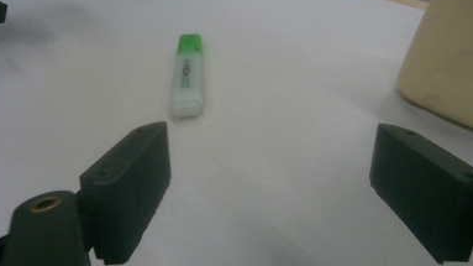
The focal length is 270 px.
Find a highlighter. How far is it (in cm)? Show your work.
Position in the image: (188, 85)
Opposite edges: (174, 75), (201, 75)
Span in pixels = 201 - 174 = 27 px
Physical span ≈ 2.3 cm
Distance = focal length × physical span / span in pixels = 270 × 2.3 / 27 = 23.0 cm
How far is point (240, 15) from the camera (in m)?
0.353
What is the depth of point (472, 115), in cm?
18.8
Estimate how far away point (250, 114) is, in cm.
21.6
